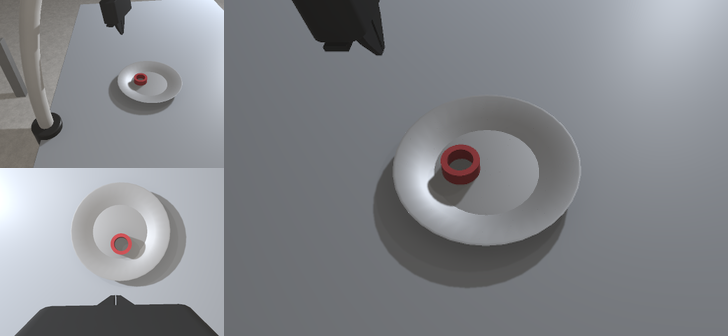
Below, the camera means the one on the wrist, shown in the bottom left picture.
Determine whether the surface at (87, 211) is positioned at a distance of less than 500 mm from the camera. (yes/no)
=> Yes.
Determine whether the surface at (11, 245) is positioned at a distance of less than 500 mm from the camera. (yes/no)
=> Yes.
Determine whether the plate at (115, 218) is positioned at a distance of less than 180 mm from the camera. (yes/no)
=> No.
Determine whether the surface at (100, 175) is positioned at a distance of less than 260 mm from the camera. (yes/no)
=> No.
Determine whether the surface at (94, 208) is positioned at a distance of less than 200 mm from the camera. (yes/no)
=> No.
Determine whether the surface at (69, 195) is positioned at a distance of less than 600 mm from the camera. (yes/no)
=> Yes.
